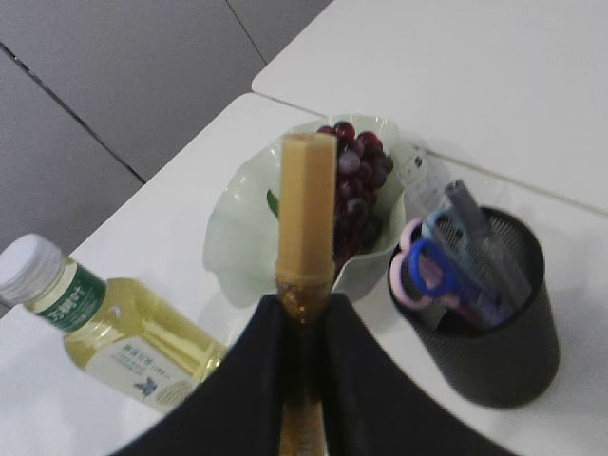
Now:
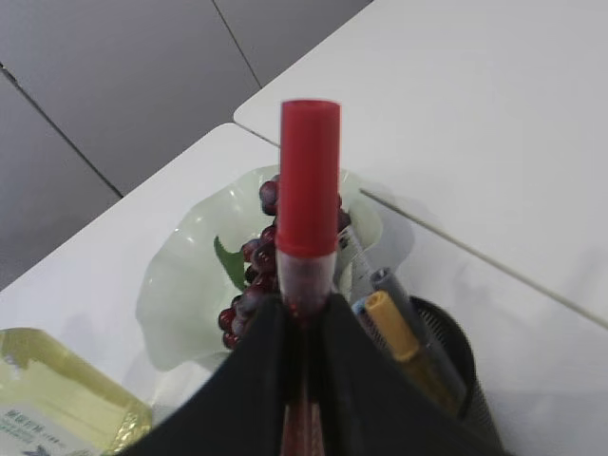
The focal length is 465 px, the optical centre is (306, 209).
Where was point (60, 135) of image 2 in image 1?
[76, 122]
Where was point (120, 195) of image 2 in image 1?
[138, 177]
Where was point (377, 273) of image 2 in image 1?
[451, 184]
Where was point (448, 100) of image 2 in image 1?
[466, 46]
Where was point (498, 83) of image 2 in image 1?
[513, 26]
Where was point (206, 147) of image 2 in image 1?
[230, 117]
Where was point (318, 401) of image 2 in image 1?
on the gripper
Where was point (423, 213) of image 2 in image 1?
[457, 152]
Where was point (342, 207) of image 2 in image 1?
[383, 152]
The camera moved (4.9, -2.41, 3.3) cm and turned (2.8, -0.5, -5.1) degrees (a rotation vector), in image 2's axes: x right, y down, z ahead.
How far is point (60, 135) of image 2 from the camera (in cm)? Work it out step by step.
Same point in image 1: (76, 122)
Lens distortion: small
Corrected for the turn = (76, 122) rotated by (-2.8, 0.5, 5.1) degrees = (91, 126)
Parallax in x = 91 - 60 = 31 px
Pixels from centre = 91 - 306 = -215 px
Depth = (focal length × move right - pixels from centre × move ahead) / parallax = (465 × 4.9 - (-215) × 3.3) / 31 = (2278.5 - (-709.5)) / 31 = 2988 / 31 = 96.4 cm
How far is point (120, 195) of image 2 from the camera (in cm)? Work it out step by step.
Same point in image 1: (138, 177)
Lens distortion: small
Corrected for the turn = (138, 177) rotated by (-2.8, 0.5, 5.1) degrees = (146, 185)
Parallax in x = 146 - 120 = 26 px
Pixels from centre = 146 - 306 = -160 px
Depth = (focal length × move right - pixels from centre × move ahead) / parallax = (465 × 4.9 - (-160) × 3.3) / 26 = (2278.5 - (-528)) / 26 = 2806.5 / 26 = 107.9 cm
